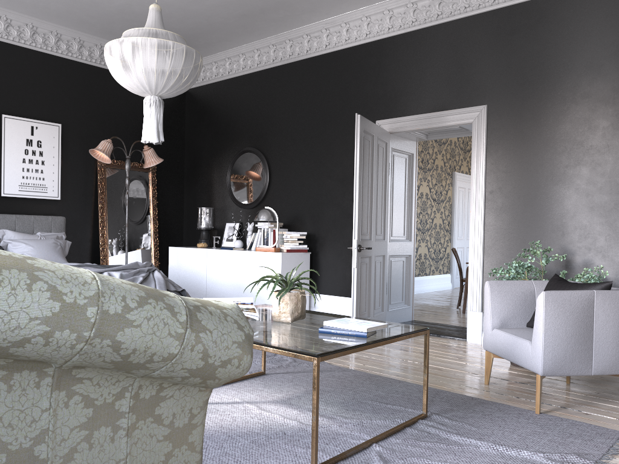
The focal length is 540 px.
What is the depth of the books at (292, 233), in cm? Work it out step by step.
Edges: (281, 232), (307, 233)
Physical size ≈ 34.0 cm
Apparent size = √((307 − 281)² + (233 − 232)²) = 26 px
Distance = focal length × physical size / apparent size = 540 × 34.0 / 26 = 706.2 cm
